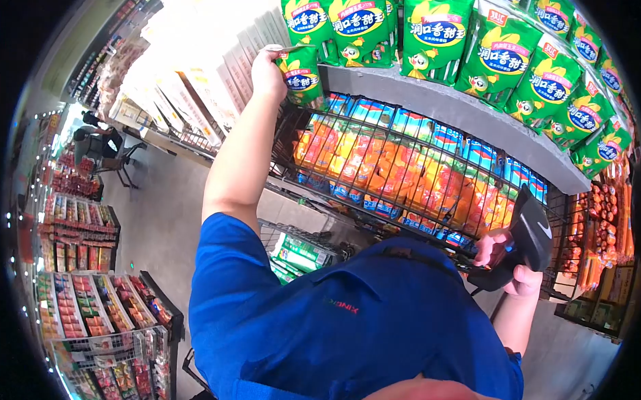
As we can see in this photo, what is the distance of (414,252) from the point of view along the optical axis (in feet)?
1.137

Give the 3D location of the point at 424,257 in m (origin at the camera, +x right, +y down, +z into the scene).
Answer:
(0.184, 0.101, 0.330)

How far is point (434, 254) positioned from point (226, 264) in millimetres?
342

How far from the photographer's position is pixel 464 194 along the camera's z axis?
41.2 centimetres

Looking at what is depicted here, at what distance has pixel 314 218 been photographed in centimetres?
146.2

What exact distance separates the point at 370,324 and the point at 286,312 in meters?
0.087

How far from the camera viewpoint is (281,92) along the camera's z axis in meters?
0.331

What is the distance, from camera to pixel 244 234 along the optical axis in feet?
0.807

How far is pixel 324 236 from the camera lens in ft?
4.247

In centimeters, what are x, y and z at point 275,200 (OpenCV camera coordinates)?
(-33.0, 0.2, 152.4)

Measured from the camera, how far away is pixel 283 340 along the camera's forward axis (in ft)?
0.495

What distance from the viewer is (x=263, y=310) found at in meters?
0.175

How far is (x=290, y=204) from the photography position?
1.532 metres

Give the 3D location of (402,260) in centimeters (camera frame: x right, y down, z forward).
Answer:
(13.8, 10.1, 32.3)

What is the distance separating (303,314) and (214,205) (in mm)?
200
